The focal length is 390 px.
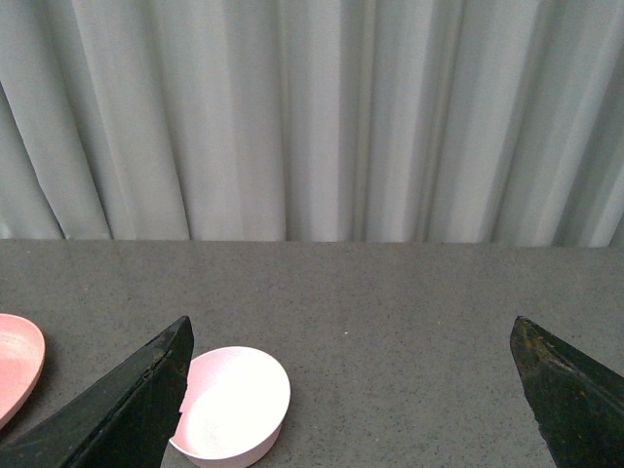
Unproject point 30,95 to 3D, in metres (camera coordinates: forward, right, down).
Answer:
(0.554, -0.406, -0.207)

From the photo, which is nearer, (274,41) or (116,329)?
(116,329)

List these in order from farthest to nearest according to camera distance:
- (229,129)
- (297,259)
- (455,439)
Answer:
(297,259) → (229,129) → (455,439)

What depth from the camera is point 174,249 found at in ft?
2.216

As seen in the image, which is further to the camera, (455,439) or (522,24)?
(522,24)

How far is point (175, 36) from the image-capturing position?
1.775ft

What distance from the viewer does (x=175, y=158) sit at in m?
0.637

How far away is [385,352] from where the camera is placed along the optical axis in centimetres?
47.3

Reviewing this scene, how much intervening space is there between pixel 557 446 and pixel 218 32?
579mm

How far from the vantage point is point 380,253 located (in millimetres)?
667

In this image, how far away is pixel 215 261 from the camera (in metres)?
0.643

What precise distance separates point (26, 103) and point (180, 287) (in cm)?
34.6

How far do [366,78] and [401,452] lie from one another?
0.507 m

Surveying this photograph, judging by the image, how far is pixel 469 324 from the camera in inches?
20.27

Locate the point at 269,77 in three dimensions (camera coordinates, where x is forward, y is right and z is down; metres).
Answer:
(0.571, -0.063, -0.238)

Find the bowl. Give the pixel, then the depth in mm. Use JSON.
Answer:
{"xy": [235, 404], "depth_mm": 413}

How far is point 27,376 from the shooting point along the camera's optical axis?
42.6 cm

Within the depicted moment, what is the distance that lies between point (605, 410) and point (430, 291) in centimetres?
52.2
